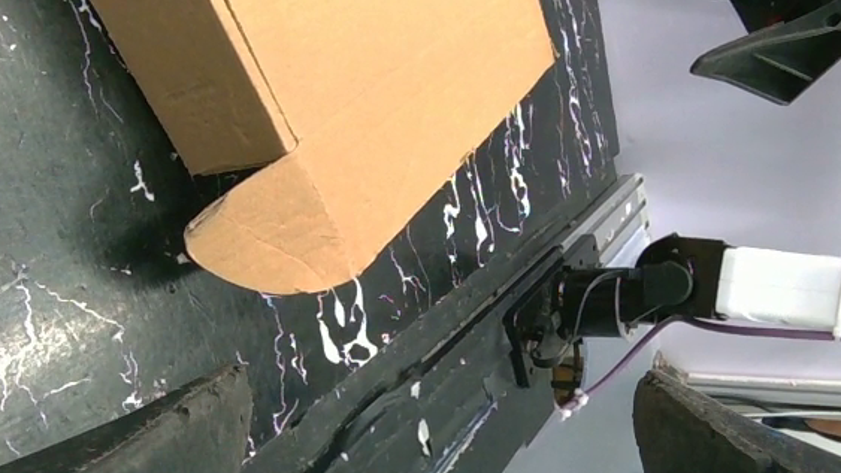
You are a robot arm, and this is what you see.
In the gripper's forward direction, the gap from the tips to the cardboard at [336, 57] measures sixteen centimetres.
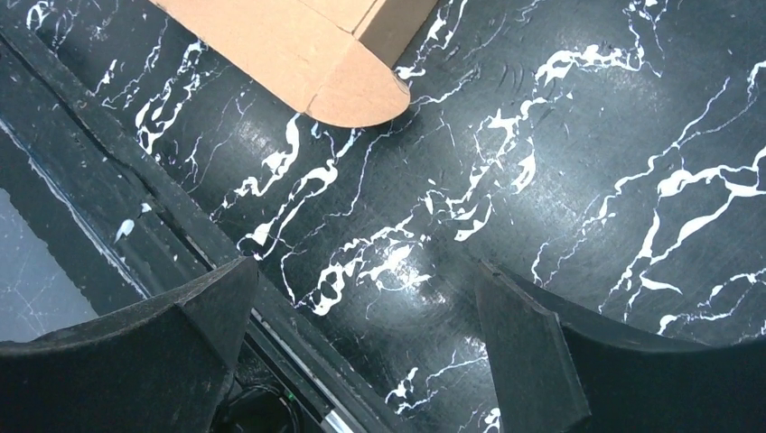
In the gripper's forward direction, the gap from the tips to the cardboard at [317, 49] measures sixteen centimetres.
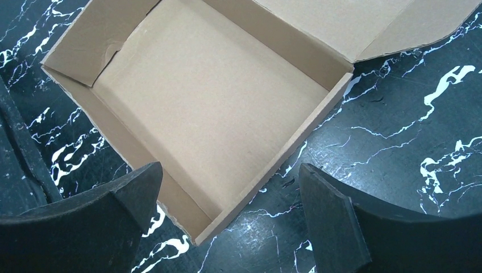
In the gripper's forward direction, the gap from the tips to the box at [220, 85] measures fourteen centimetres.
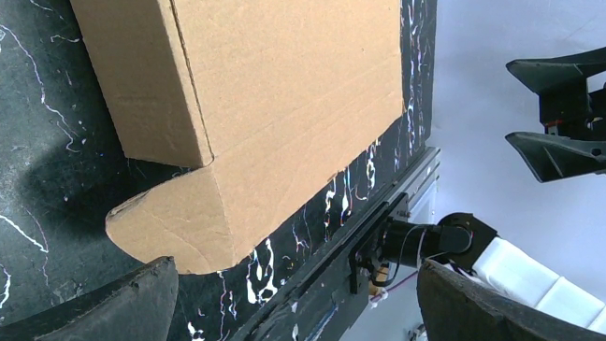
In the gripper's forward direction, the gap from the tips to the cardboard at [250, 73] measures ten centimetres.
